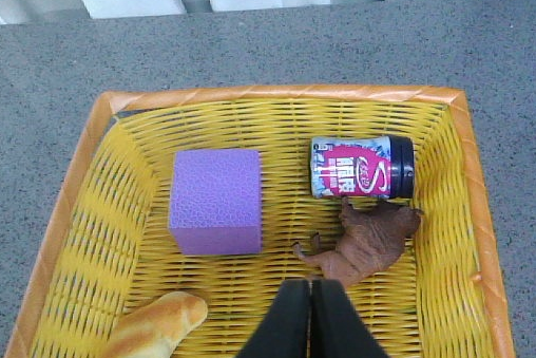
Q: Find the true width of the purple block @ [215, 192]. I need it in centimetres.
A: 6.1 cm.
